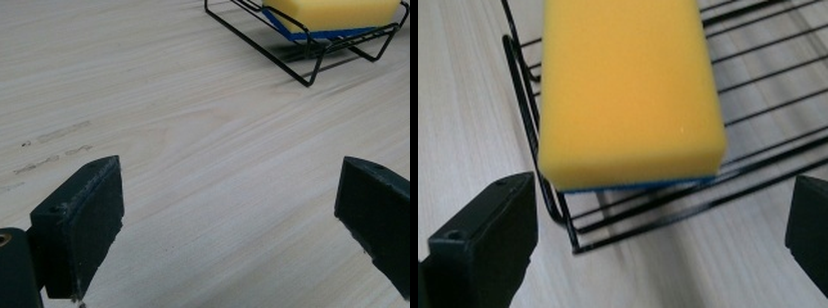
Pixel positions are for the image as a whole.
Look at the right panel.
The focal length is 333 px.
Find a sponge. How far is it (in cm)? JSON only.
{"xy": [627, 81], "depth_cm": 12.8}
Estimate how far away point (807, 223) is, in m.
0.086
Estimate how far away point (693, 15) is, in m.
0.140
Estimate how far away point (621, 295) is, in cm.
16.6
